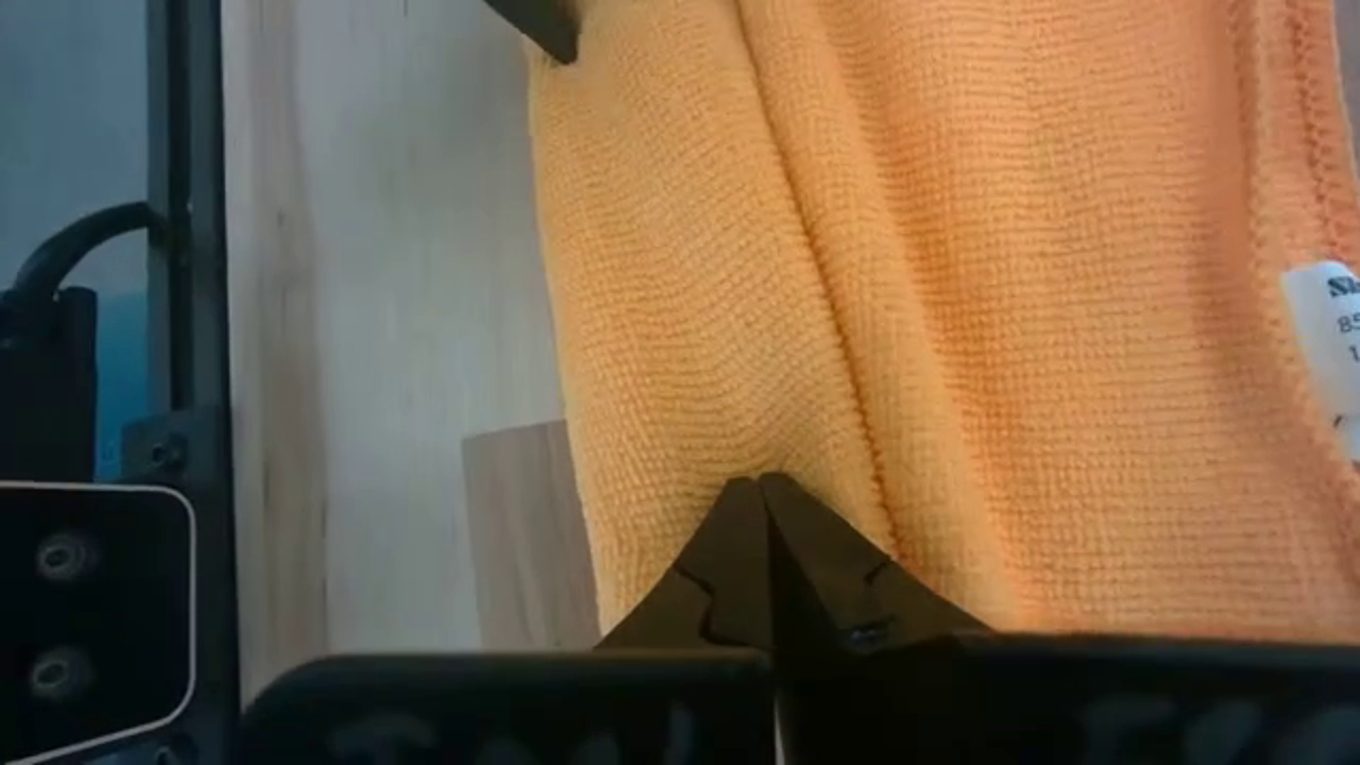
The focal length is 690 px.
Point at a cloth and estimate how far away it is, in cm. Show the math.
Position in the image: (931, 219)
Endpoints: (555, 319), (1288, 319)
Size in the image = 1288 - 555 = 733 px
Physical size ≈ 11.2 cm
Depth = focal length * physical size / size in the image = 690 * 11.2 / 733 = 10.5 cm
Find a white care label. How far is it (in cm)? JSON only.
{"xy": [1320, 285], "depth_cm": 9.8}
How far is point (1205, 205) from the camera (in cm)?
10.5
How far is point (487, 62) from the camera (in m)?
0.142
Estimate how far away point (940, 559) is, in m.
0.102
